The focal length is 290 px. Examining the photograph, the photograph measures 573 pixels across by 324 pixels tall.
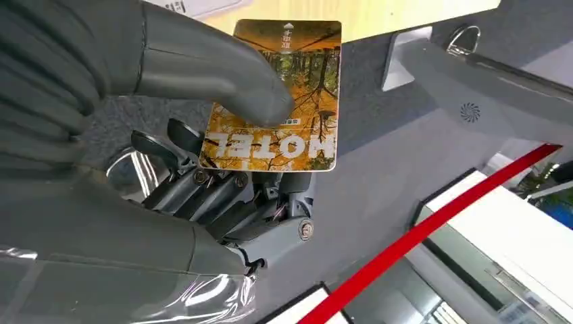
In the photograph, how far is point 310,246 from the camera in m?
2.43

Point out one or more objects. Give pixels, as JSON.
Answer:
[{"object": "card", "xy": [309, 98]}]

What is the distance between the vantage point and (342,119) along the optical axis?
1682 mm

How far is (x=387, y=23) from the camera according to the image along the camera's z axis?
0.40m
